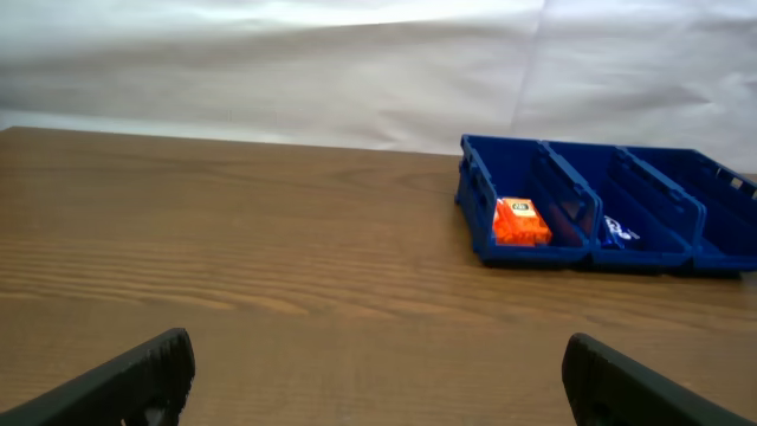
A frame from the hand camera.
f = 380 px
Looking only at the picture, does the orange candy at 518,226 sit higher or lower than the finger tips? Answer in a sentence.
The orange candy at 518,226 is higher in the picture.
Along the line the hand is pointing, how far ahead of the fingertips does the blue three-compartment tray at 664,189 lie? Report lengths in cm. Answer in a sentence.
The blue three-compartment tray at 664,189 lies ahead of the gripper tips, along the gripper axis, by 30.6 cm.
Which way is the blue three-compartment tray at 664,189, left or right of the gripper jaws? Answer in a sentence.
Relative to the end effector, the blue three-compartment tray at 664,189 falls on the right.
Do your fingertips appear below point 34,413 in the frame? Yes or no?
No.
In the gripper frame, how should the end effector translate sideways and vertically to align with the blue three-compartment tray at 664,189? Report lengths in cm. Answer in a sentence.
Move the gripper 28.1 cm to the right and 7.7 cm down.
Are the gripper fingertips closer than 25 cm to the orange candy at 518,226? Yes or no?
no
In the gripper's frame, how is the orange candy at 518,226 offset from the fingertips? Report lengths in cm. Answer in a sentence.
Move the gripper 12.9 cm to the right, 10.6 cm down and 27.1 cm forward.
